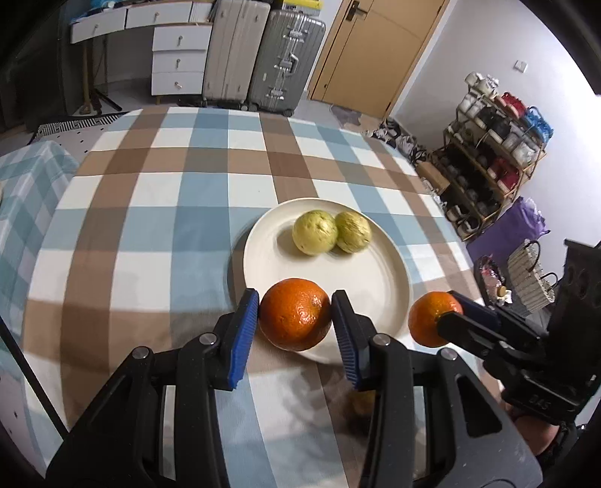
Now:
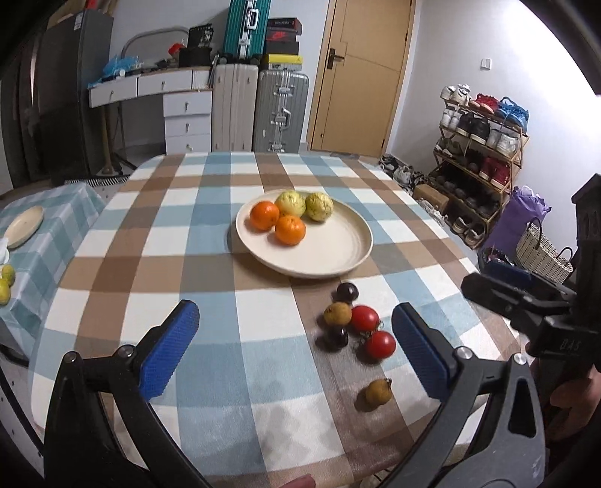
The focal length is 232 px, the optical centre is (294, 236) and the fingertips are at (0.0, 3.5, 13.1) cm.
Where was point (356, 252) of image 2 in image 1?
[390, 304]
